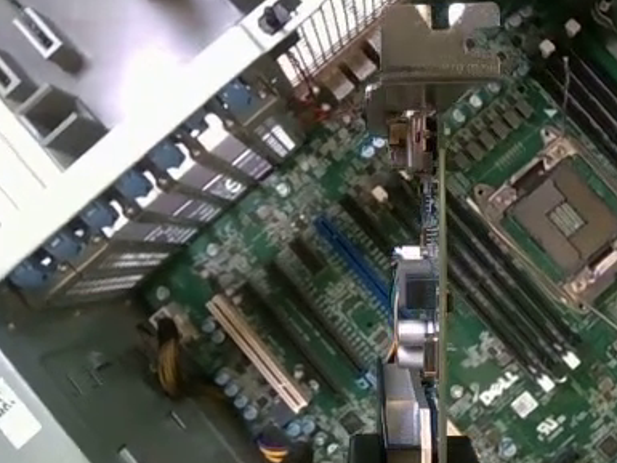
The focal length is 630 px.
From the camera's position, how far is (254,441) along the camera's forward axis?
1.219 feet

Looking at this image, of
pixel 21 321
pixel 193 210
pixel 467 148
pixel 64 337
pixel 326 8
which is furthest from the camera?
pixel 467 148

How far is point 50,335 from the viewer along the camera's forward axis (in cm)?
30.1

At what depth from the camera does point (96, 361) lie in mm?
319

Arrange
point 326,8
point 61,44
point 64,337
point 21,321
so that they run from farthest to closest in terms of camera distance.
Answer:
1. point 61,44
2. point 64,337
3. point 21,321
4. point 326,8

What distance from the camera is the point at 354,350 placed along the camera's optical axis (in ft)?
1.28

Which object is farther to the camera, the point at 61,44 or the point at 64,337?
the point at 61,44

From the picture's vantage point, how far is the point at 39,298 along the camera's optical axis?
0.30 m

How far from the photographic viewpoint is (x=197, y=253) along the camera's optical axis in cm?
40.7

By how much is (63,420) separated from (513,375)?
24.9 centimetres

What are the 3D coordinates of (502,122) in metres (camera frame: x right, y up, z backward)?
(0.121, 0.068, -0.383)

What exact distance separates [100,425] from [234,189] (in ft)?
0.50

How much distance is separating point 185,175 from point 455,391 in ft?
0.68

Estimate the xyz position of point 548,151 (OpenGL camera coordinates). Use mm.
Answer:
(149, 50, -378)

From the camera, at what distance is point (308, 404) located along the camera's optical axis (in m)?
0.38

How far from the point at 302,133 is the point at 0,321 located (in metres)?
0.19

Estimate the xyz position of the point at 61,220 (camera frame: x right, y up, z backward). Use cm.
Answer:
(-9.7, 0.5, -25.6)

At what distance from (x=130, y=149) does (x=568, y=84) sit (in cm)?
27.0

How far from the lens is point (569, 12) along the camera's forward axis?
14.94 inches

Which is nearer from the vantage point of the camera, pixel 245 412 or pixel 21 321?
pixel 21 321

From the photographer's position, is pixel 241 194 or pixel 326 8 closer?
pixel 326 8

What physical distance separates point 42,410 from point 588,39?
1.181 feet

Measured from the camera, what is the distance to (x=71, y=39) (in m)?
0.44
